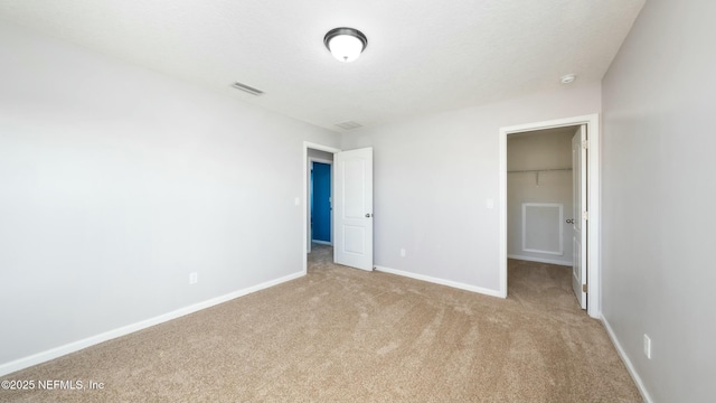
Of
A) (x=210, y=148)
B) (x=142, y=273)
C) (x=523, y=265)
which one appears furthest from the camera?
(x=523, y=265)

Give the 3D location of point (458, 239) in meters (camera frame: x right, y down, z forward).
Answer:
(1.37, 0.51, 3.55)

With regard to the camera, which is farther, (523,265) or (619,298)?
(523,265)

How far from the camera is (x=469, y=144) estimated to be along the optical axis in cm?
343

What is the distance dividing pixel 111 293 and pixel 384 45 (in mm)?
3130

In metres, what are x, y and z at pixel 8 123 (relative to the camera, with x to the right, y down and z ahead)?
(-2.47, -0.55, 1.83)

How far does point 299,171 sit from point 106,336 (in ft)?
8.79

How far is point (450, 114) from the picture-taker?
3.57 metres

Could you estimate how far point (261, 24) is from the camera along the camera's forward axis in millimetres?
1809

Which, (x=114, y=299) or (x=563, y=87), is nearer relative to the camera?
(x=114, y=299)

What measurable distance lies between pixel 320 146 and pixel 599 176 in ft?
11.7

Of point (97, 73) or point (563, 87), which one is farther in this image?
point (563, 87)

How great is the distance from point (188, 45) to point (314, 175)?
494 centimetres

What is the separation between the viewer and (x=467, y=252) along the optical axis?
11.4 feet

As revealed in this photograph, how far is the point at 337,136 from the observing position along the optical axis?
15.3 feet

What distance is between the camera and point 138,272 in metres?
2.43

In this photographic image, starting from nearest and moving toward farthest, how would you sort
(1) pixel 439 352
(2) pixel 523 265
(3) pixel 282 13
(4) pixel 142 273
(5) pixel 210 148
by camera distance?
(3) pixel 282 13, (1) pixel 439 352, (4) pixel 142 273, (5) pixel 210 148, (2) pixel 523 265

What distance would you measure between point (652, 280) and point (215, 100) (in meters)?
4.01

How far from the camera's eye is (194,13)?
1.72m

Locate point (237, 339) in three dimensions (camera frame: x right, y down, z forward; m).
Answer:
(-1.04, 1.20, 2.26)

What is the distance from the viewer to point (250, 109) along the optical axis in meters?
3.32

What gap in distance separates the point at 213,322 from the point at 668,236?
343 cm

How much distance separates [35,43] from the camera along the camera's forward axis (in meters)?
1.92
